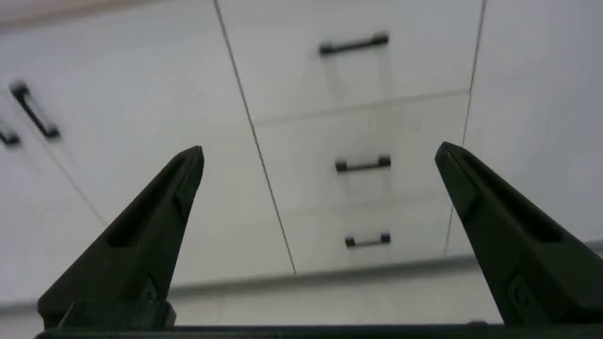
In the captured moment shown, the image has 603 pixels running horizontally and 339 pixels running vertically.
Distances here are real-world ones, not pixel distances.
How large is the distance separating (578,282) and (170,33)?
1.749ft

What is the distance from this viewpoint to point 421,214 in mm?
677

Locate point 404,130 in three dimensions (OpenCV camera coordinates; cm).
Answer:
(18.9, -7.7, 56.1)

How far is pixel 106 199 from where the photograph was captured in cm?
66.1

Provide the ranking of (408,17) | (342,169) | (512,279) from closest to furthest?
(512,279) → (408,17) → (342,169)

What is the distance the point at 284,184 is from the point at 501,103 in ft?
1.378

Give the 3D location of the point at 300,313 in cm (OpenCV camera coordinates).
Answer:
(-0.2, 36.7, 80.4)

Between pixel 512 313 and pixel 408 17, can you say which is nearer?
pixel 512 313

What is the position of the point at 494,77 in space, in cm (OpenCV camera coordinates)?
(31.9, -15.7, 50.6)

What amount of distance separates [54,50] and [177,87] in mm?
193

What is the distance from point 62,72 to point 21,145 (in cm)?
20.4

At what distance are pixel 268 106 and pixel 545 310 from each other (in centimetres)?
49.9

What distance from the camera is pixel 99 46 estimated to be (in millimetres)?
481

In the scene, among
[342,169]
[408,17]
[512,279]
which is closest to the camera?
[512,279]

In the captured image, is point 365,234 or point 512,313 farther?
point 365,234

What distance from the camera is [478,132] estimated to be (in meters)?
0.562

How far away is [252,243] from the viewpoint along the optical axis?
728 millimetres

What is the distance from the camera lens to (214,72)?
0.503 metres

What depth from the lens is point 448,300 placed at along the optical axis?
754 mm

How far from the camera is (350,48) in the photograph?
461 mm

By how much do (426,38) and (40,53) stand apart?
61.0 cm

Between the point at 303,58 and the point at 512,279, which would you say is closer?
the point at 512,279

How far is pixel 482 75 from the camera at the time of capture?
504 millimetres
